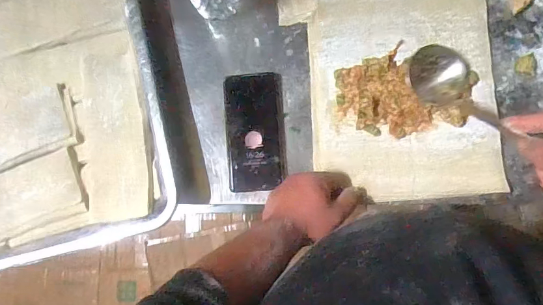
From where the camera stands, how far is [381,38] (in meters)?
0.563

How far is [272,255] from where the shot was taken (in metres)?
0.413

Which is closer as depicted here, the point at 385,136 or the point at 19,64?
the point at 385,136

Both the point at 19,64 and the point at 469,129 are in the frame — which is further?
the point at 19,64

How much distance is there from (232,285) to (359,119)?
28.4cm

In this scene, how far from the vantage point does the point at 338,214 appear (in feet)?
1.594

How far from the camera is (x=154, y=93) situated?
0.542 metres

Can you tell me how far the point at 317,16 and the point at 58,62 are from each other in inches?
15.00

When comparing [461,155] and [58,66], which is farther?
[58,66]

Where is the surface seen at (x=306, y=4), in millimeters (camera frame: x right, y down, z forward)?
(51, -210, 578)

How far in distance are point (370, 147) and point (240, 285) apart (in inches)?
10.60

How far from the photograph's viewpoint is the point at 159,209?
0.534 meters

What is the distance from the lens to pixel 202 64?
586 mm

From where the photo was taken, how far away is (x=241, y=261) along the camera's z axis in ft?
1.323

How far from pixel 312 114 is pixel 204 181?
0.178 meters

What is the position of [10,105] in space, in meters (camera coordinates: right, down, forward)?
(-0.373, -0.067, 0.587)

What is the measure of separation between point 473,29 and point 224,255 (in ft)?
1.470

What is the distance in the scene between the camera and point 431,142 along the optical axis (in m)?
0.537

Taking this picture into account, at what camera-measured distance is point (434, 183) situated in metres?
0.538

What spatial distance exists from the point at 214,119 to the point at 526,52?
43.9cm

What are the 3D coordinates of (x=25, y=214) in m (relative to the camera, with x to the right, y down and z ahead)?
(-0.344, 0.088, 0.571)
